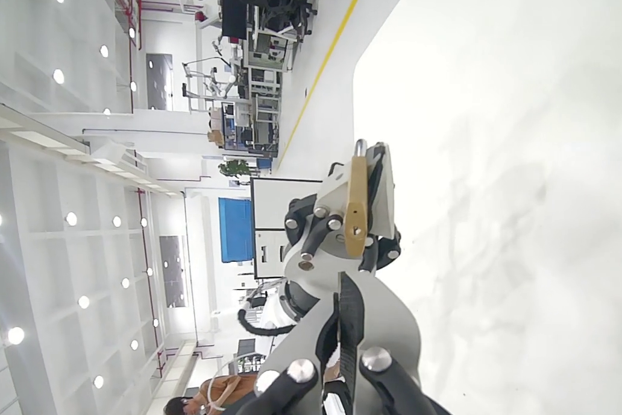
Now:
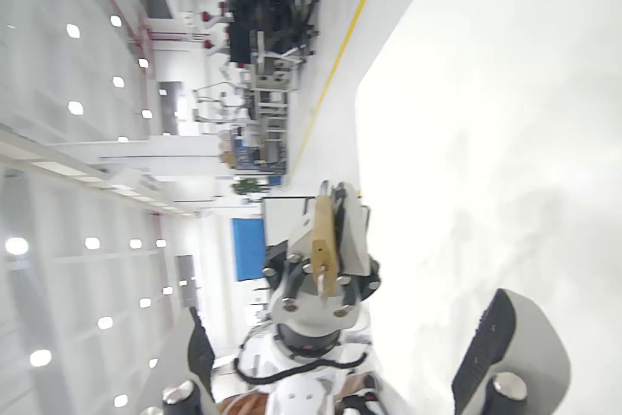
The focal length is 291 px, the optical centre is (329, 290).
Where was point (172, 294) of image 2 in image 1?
[153, 275]
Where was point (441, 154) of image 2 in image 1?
[440, 134]
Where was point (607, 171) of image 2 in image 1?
[599, 151]
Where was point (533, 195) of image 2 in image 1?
[528, 175]
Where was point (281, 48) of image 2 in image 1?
[277, 25]
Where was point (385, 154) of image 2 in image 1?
[383, 134]
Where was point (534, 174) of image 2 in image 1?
[530, 154]
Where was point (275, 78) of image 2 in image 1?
[269, 56]
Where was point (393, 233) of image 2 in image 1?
hidden
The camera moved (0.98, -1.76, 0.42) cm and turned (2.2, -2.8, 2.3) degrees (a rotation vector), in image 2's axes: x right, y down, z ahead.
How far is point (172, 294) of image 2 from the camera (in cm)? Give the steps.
Same point in image 1: (153, 275)
Lens distortion: too large to triangulate
Depth by eye: about 595.1 cm
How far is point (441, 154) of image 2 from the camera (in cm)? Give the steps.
Same point in image 1: (440, 134)
Lens distortion: small
Without the rotation = (440, 134) rotated by (-2.2, 2.8, -2.3) degrees = (448, 141)
Parallax in y = 141 - 154 = -13 px
Pixels from centre = 141 - 290 = -149 px
Depth = (focal length * move down - pixels from centre * move ahead) / parallax = (291 * (-1.76) - (-149) * 0.42) / (-13) = (-512.16 - (-62.58)) / (-13) = -449.58 / (-13) = 34.6 cm
